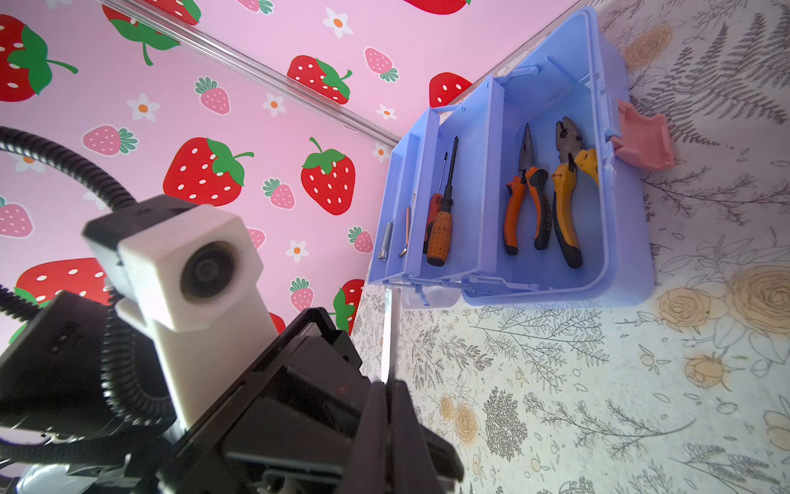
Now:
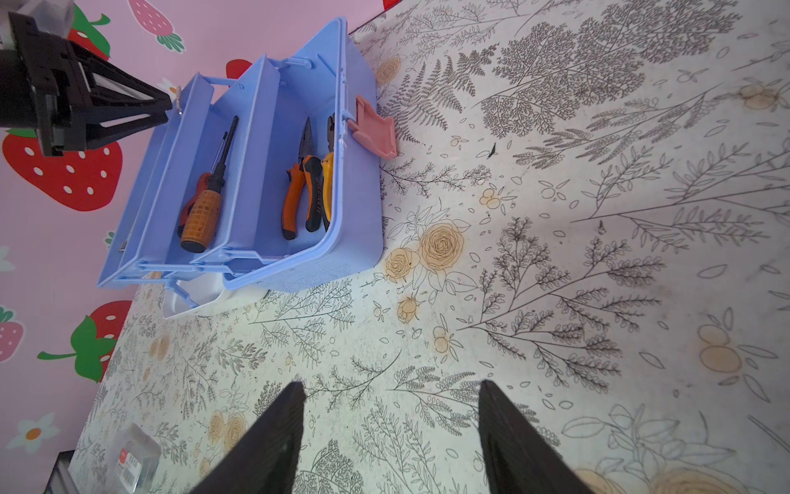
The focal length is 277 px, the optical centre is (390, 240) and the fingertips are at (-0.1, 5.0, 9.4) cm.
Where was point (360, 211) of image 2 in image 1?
[628, 244]
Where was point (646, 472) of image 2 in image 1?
out of view
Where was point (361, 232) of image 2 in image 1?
[630, 270]
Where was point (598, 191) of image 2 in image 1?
out of view
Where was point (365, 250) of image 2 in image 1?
[635, 290]
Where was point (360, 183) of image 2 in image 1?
[627, 211]
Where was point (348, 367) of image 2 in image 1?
[602, 410]
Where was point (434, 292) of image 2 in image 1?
[765, 361]
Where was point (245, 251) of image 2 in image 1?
[492, 277]
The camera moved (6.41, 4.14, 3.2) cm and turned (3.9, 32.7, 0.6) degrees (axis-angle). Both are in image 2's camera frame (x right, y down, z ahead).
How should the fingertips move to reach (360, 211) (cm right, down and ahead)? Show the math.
Same point in image 1: (628, 244)
Lens distortion: small
Corrected for the turn = (628, 244) rotated by (-3.9, -32.7, -0.6) degrees = (429, 259)
Disparity in x = 429 - 360 = 69 px
Pixels from centre = 429 - 390 = 39 px
Depth = (focal length * move right - pixels from centre * move ahead) / disparity = (277 * 6.41 - 39 * 3.2) / 69 = (1775.57 - 124.8) / 69 = 1650.77 / 69 = 23.9 cm
Right of the camera = (x - centre x) * depth / focal length = (360 - 390) * 23.9 / 277 = -2.6 cm
Down from the camera = (y - centre y) * depth / focal length = (211 - 240) * 23.9 / 277 = -2.5 cm
Offset = (right, down, depth) - fingertips = (-2.6, -2.5, 23.9) - (-0.1, 5.0, 9.4) = (-2.5, -7.5, 14.5) cm
Between the fingers? no
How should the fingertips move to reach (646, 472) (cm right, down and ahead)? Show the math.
Same point in image 1: out of view, so can't triangulate
Depth by eye ≈ 13.0 cm
Right of the camera ≈ 12.0 cm
Down from the camera ≈ 10.2 cm
Offset = (right, down, depth) - fingertips = (12.0, 10.2, 13.0) - (-0.1, 5.0, 9.4) = (12.1, 5.2, 3.6) cm
Between the fingers? no
